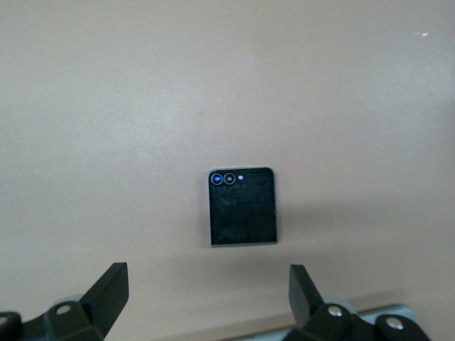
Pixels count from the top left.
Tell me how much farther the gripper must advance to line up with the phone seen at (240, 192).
Around 13.5 centimetres forward.
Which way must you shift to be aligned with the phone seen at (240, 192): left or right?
Easy: right.
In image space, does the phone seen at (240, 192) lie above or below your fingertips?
The phone seen at (240, 192) appears above the fingertips in the picture.
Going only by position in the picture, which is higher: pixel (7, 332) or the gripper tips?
The gripper tips are higher in the picture.
